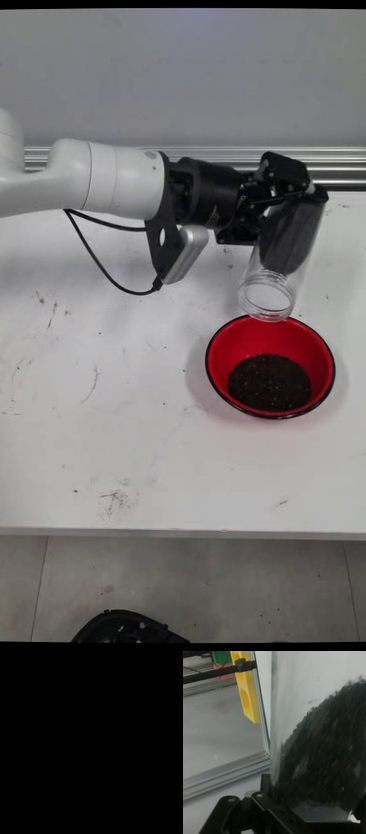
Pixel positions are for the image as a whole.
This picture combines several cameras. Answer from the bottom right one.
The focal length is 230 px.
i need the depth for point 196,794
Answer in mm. 895 mm from the camera.
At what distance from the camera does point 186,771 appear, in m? The camera is 1.102 m from point 186,771.
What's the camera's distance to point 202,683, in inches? Depth: 95.3 in.
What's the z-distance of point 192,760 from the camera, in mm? 1182 mm from the camera.
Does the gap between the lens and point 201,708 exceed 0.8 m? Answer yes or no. yes
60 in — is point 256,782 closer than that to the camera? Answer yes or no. yes
